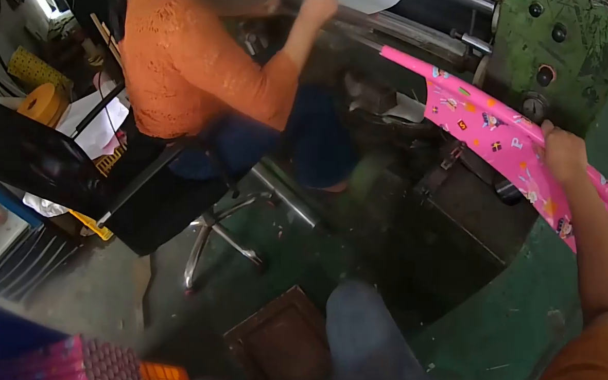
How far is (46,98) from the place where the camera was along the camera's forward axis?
1432mm

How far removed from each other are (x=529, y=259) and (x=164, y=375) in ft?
4.922

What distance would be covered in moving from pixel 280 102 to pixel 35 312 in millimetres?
1730

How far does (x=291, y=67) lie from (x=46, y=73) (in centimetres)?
277.9

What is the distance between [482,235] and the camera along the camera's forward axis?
1.750ft

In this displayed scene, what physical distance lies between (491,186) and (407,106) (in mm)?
871

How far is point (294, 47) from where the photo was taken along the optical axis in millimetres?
598

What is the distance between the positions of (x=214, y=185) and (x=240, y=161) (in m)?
0.100

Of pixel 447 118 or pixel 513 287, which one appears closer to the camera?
pixel 447 118

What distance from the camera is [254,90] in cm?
56.3

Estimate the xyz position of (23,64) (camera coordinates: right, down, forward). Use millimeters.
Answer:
(-2385, -1074, 1738)

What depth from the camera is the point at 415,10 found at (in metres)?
0.857

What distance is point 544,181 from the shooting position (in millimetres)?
451

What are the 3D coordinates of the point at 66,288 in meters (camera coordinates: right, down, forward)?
(-1.269, 0.556, 1.290)

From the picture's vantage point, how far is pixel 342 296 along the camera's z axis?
25.50 inches

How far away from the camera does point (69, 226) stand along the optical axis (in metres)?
1.278

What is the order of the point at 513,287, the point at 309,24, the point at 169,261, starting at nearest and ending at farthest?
the point at 309,24 → the point at 513,287 → the point at 169,261

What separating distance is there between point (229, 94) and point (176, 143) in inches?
9.68

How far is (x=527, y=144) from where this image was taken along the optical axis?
0.483 meters

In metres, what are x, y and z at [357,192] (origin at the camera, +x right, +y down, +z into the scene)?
(0.180, 0.008, 1.062)

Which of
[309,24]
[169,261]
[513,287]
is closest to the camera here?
[309,24]
